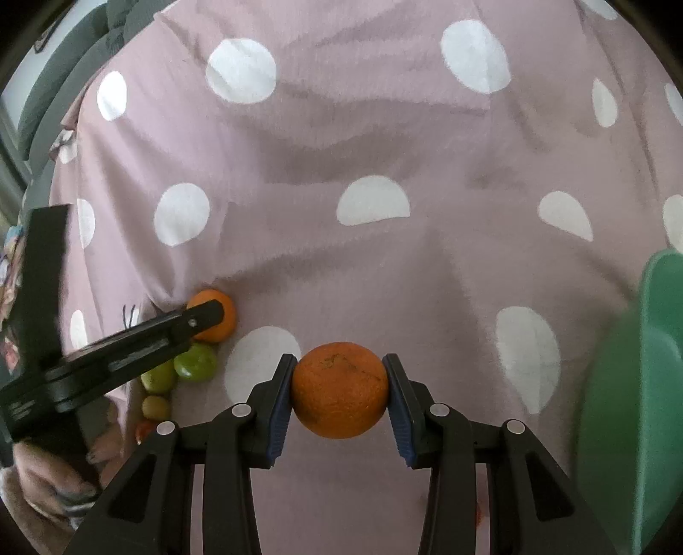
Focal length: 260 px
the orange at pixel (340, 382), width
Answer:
3.8 centimetres
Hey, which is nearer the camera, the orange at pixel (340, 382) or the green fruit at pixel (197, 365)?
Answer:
the orange
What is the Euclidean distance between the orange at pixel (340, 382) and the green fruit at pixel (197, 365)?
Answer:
13.7 centimetres
